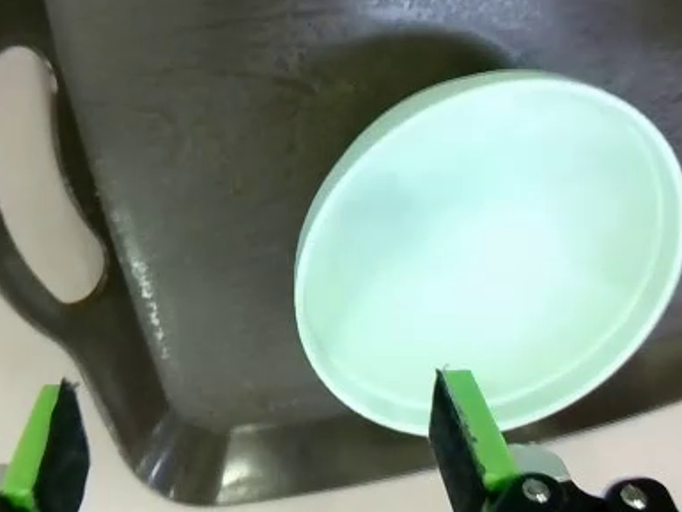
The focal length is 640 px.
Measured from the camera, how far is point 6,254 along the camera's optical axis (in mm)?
176

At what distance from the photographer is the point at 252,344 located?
0.238 metres

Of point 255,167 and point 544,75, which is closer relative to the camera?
point 544,75

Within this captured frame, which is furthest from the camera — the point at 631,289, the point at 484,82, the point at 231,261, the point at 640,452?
the point at 640,452

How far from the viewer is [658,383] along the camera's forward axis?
0.264 meters

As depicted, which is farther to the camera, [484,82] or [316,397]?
[316,397]

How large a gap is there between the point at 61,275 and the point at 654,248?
19.6 cm

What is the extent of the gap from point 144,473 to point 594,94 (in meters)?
0.215

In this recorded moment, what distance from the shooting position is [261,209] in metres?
0.212

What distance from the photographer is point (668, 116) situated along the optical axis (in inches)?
8.40

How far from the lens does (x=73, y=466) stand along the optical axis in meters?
0.125

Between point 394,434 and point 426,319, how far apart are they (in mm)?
85

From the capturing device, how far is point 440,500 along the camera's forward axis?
1.029ft

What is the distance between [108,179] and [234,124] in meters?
0.046

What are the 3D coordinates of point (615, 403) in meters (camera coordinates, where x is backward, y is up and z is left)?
(-0.262, -0.066, -0.121)

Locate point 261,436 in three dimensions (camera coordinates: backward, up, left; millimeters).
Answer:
(-260, -76, 32)

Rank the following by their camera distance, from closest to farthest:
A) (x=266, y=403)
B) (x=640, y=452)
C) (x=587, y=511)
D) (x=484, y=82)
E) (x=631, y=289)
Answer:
1. (x=587, y=511)
2. (x=484, y=82)
3. (x=631, y=289)
4. (x=266, y=403)
5. (x=640, y=452)

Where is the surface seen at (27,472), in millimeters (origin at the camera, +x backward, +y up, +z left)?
(-106, -41, 58)

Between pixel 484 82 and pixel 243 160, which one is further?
pixel 243 160

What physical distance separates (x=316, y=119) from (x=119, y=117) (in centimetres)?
6.2

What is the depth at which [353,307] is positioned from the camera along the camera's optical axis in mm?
185

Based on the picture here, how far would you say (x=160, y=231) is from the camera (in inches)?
8.28

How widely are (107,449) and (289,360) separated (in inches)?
3.95
